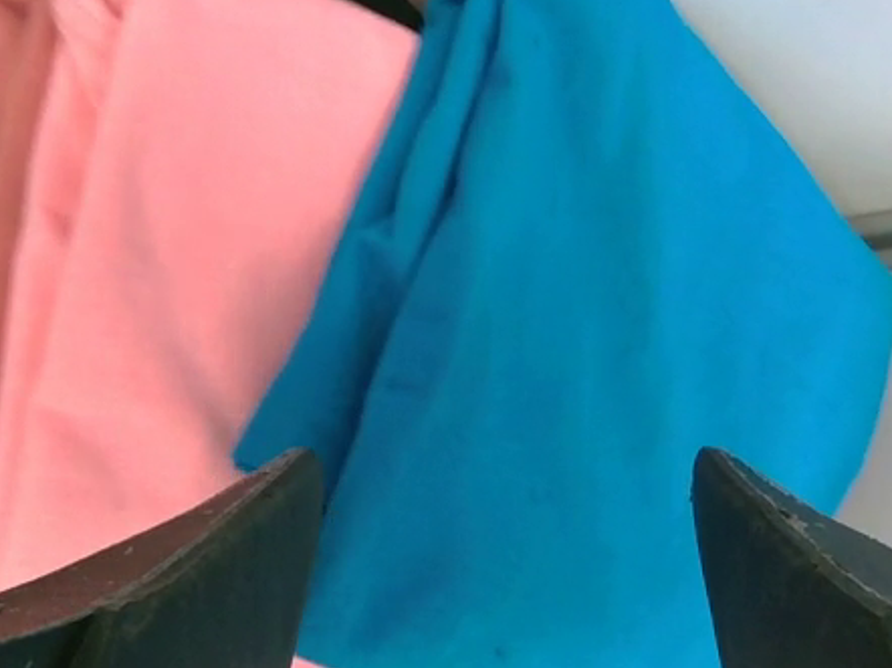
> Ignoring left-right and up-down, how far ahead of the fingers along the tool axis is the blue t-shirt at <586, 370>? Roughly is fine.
5 centimeters
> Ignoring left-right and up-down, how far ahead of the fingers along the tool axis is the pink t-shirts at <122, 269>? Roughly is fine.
4 centimeters
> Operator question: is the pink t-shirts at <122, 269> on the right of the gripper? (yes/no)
No
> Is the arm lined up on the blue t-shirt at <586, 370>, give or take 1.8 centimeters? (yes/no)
No
